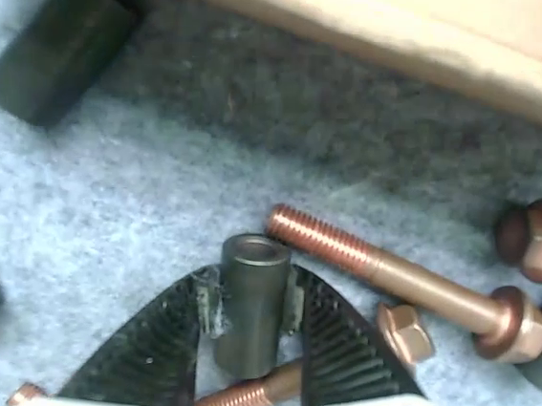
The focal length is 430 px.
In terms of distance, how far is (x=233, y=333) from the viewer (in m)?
0.104

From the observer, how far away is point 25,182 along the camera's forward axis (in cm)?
10.9

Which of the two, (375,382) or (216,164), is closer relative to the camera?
(375,382)

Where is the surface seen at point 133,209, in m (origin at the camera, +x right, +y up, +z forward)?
(-0.035, -0.002, 0.111)

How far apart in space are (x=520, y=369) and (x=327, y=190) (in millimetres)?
69

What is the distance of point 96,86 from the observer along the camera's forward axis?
101mm

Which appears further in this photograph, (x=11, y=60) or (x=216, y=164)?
(x=216, y=164)

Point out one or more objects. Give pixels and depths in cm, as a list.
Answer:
- dark sleeve (253,296): 9.9 cm
- long bolt (395,276): 10.5 cm
- copper bolt (241,400): 12.4 cm

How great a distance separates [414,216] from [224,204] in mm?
48

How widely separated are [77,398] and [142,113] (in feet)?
0.202

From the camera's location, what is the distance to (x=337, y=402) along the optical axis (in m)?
0.079

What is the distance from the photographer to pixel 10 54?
0.085 m

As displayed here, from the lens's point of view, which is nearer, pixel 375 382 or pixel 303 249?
pixel 375 382

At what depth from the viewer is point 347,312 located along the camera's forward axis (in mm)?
100

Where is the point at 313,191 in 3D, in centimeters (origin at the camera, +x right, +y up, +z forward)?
(1.0, 0.3, 10.7)

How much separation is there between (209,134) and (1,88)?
43 millimetres

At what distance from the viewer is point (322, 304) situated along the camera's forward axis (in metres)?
0.103

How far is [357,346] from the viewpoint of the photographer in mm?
92
